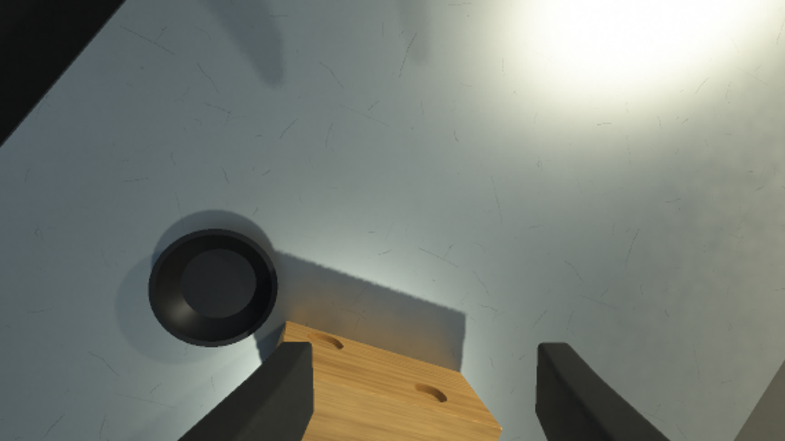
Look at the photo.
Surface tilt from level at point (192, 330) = 50 degrees
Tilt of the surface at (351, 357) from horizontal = 90 degrees
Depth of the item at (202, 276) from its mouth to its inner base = 13 mm
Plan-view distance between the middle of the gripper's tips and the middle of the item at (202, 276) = 92 mm
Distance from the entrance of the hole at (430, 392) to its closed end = 5 mm
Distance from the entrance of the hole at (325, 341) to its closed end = 4 mm
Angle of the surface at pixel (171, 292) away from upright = 43 degrees
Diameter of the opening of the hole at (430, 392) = 21 mm
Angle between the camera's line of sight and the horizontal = 79 degrees
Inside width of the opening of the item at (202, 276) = 66 mm
